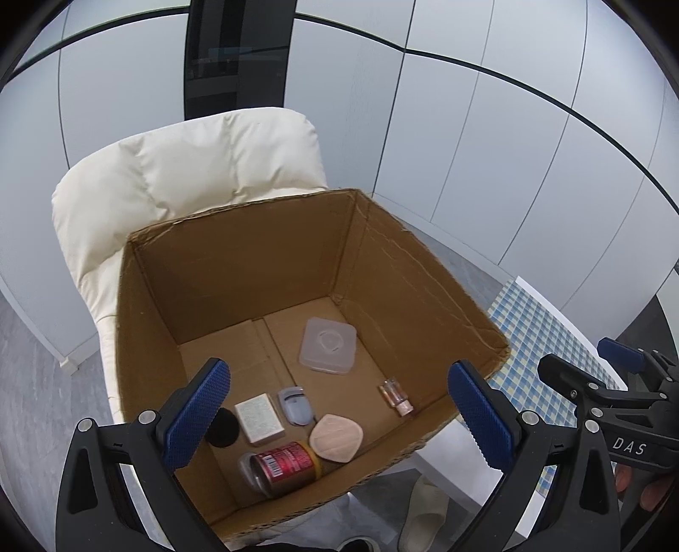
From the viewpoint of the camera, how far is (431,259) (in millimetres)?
267

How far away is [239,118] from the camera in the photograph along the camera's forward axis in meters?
0.381

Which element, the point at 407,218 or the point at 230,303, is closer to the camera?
the point at 230,303

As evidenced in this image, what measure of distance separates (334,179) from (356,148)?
210 millimetres

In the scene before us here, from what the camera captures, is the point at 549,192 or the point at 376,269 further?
the point at 549,192

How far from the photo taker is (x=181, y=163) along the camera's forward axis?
33.9 cm

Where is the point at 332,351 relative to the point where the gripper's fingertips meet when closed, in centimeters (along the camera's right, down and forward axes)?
(-0.7, 6.1, 24.6)

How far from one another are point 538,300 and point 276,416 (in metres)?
0.649

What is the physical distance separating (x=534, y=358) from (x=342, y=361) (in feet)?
1.270

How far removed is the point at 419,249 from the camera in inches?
10.88

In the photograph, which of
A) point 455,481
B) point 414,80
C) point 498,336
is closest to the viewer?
point 498,336

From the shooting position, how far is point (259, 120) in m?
0.397

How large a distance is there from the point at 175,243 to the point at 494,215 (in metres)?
1.384

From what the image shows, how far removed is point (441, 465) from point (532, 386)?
9.58 inches

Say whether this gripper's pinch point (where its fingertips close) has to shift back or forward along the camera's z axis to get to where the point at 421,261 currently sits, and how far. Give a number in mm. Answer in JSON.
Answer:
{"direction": "forward", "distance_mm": 151}

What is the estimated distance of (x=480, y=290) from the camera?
1231mm

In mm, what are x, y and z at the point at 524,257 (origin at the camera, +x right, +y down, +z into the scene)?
(993, -157, 1120)

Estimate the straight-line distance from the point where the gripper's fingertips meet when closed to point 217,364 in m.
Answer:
0.060

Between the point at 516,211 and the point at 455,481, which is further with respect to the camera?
the point at 516,211

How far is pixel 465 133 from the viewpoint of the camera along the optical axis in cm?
102.7

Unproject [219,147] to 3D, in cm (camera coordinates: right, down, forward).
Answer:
(-20.7, -24.5, 37.6)

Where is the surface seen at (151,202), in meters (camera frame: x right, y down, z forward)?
(-0.303, -0.137, 0.329)

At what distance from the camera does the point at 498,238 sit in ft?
3.915

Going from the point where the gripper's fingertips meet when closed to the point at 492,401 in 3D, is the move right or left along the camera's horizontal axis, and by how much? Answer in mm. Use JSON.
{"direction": "right", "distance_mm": 54}

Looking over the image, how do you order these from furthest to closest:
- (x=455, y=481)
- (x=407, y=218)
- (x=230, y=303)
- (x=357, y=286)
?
(x=407, y=218)
(x=357, y=286)
(x=230, y=303)
(x=455, y=481)

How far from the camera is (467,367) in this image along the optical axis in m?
0.094

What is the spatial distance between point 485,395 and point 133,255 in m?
0.310
